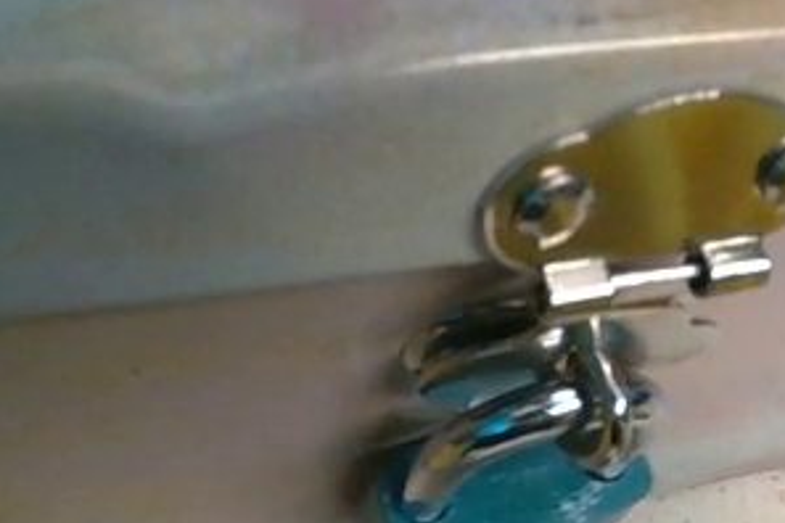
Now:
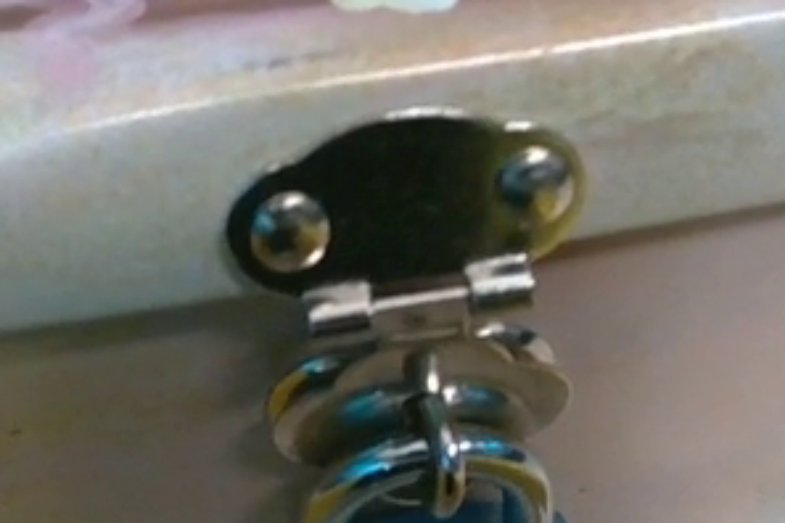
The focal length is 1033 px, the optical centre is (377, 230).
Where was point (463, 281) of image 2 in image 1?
moved
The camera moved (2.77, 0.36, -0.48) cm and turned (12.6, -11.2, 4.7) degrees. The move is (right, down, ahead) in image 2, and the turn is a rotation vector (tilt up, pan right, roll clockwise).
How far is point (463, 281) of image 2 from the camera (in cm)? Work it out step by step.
Match in image 1: it moved, so can't triangulate
Depth by eye ≈ 7.2 cm
